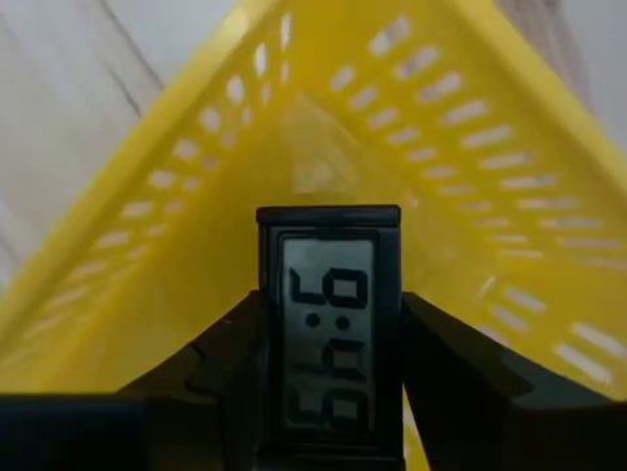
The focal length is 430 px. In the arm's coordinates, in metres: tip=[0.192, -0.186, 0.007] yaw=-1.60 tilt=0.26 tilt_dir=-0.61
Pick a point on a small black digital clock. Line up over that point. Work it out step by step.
Small black digital clock: pixel (329, 332)
Where the gripper would land: (334, 311)
Gap right in the image ≈ -0.005 m
Gap up in the image ≈ 0.000 m
Image right, in the arm's axes = (cos(yaw), sin(yaw)) = (cos(-1.60), sin(-1.60)) = (-0.029, -1.000)
Image up, in the arm's axes = (-sin(yaw), cos(yaw)) = (1.000, -0.029)
Move = gap right · image right + gap up · image up = -0.005 · (-0.029, -1.000) + 0.000 · (1.000, -0.029) = (0.000, 0.005) m
Target = tip + move = (0.192, -0.186) + (0.000, 0.005) = (0.192, -0.181) m
Length of the move = √(0.000² + 0.005²) = 0.005 m
Lined up already (within 0.02 m)? 0.005 < 0.02, so yes
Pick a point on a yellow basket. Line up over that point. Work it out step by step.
Yellow basket: pixel (502, 196)
Where the gripper would land: (334, 311)
Gap right in the image ≈ 0.041 m
Gap up in the image ≈ 0.029 m
Image right, in the arm's axes = (cos(yaw), sin(yaw)) = (cos(-1.60), sin(-1.60)) = (-0.029, -1.000)
Image up, in the arm's axes = (-sin(yaw), cos(yaw)) = (1.000, -0.029)
Move = gap right · image right + gap up · image up = 0.041 · (-0.029, -1.000) + 0.029 · (1.000, -0.029) = (0.028, -0.042) m
Target = tip + move = (0.192, -0.186) + (0.028, -0.042) = (0.220, -0.228) m
Length of the move = √(0.028² + (-0.042)²) = 0.050 m
Lined up already (within 0.02 m)? 0.050 ≥ 0.02, so no
